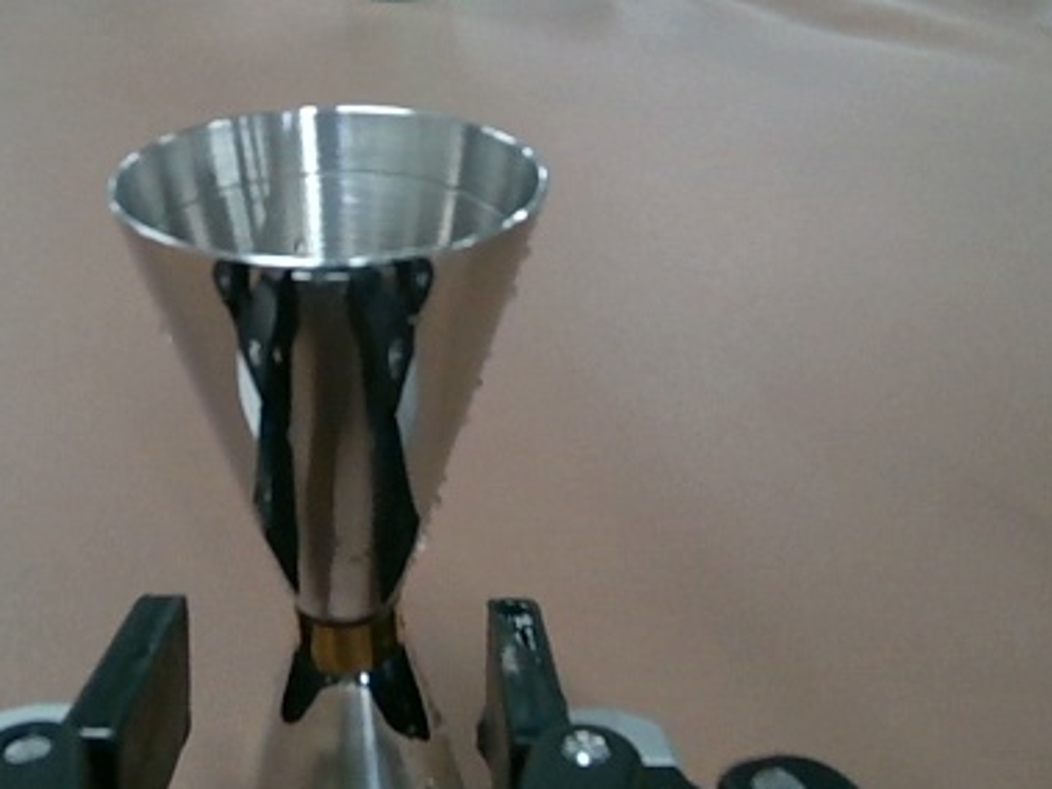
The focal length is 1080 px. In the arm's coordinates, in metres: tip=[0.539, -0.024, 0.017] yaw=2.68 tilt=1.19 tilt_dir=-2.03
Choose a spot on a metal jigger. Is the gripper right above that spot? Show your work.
Metal jigger: at (326, 379)
Where the gripper would land: (345, 780)
Gap right in the image ≈ 0.004 m
Gap up in the image ≈ -0.021 m (as if seen from straight overhead; perspective puts the point's pixel above the landing spot)
Image right, in the arm's axes = (cos(yaw), sin(yaw)) = (cos(2.68), sin(2.68)) = (-0.895, 0.445)
Image up, in the arm's axes = (-sin(yaw), cos(yaw)) = (-0.445, -0.895)
Move = gap right × image right + gap up × image up = 0.004 × (-0.895, 0.445) + (-0.021) × (-0.445, -0.895) = (0.006, 0.021) m
Target = tip + move = (0.539, -0.024) + (0.006, 0.021) = (0.545, -0.003) m
Length of the move = √(0.006² + 0.021²) = 0.022 m
Lined up (within 0.02 m)? 0.022 ≥ 0.02, so no
